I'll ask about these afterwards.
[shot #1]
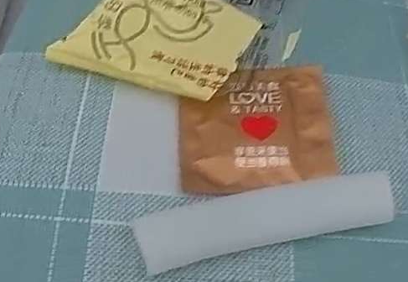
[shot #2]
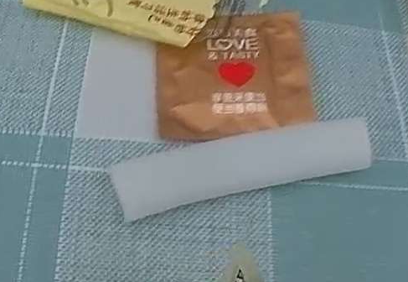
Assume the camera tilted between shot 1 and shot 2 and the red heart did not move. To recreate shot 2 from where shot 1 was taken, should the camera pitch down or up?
Down.
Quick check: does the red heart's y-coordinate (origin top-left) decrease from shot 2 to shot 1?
No.
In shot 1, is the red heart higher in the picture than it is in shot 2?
No.
